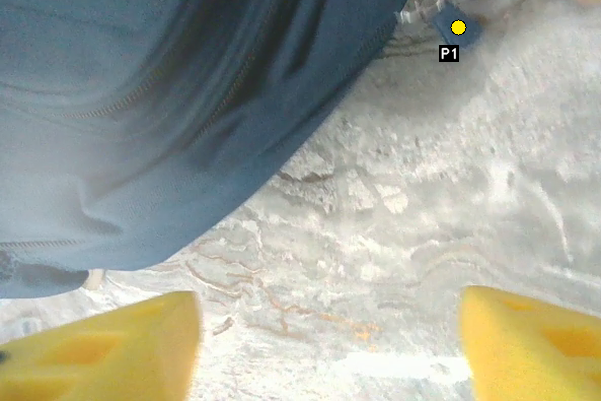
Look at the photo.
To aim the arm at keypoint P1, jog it 51 millimetres right and 52 millimetres up.
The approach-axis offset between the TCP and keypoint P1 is 91 millimetres.
